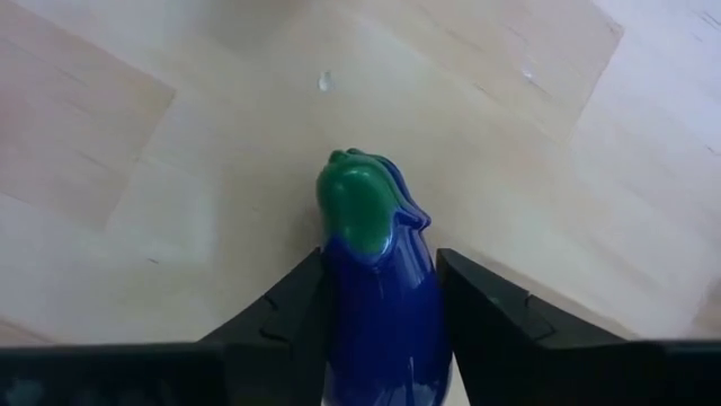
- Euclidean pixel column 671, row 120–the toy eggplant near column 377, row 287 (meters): 0.118
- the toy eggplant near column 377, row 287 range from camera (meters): 0.083
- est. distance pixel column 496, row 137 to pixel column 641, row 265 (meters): 0.072
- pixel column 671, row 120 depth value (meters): 0.122
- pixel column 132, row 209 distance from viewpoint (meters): 0.094
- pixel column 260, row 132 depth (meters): 0.098
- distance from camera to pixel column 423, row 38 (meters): 0.103
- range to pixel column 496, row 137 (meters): 0.111
